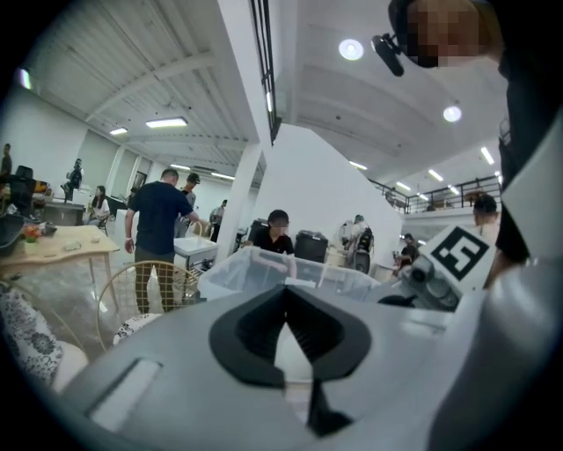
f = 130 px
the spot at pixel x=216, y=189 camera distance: 495 centimeters.
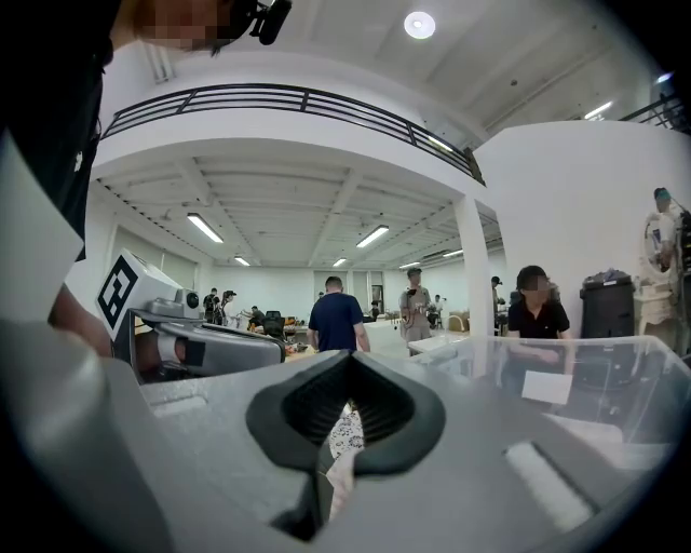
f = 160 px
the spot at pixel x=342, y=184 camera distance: 204 centimeters.
